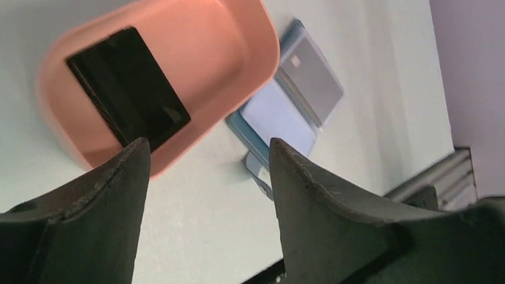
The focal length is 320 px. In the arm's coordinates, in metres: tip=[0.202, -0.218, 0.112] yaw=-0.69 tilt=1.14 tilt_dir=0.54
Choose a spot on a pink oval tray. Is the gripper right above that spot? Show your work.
Pink oval tray: pixel (202, 23)
Where the gripper would land: (125, 148)
Error right in the image ≈ 0.067 m
Error up in the image ≈ 0.109 m
Image right, in the arm's axes = (cos(yaw), sin(yaw)) = (cos(-0.69), sin(-0.69)) = (0.771, -0.637)
Image up, in the arm's axes = (-sin(yaw), cos(yaw)) = (0.637, 0.771)
Move = error right × image right + error up × image up = 0.067 × (0.771, -0.637) + 0.109 × (0.637, 0.771) = (0.121, 0.041) m
Target = tip + move = (0.202, -0.218) + (0.121, 0.041) = (0.323, -0.177) m
Length of the move = √(0.121² + 0.041²) = 0.128 m
Lined up (within 0.02 m)? 0.128 ≥ 0.02, so no
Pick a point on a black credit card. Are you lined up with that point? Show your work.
Black credit card: pixel (115, 69)
Where the gripper would land: (125, 148)
Error right in the image ≈ -0.012 m
Error up in the image ≈ 0.055 m
Image right, in the arm's axes = (cos(yaw), sin(yaw)) = (cos(-0.69), sin(-0.69)) = (0.771, -0.637)
Image up, in the arm's axes = (-sin(yaw), cos(yaw)) = (0.637, 0.771)
Move = error right × image right + error up × image up = -0.012 × (0.771, -0.637) + 0.055 × (0.637, 0.771) = (0.026, 0.050) m
Target = tip + move = (0.202, -0.218) + (0.026, 0.050) = (0.228, -0.168) m
Length of the move = √(0.026² + 0.050²) = 0.056 m
Lined up (within 0.02 m)? 0.056 ≥ 0.02, so no
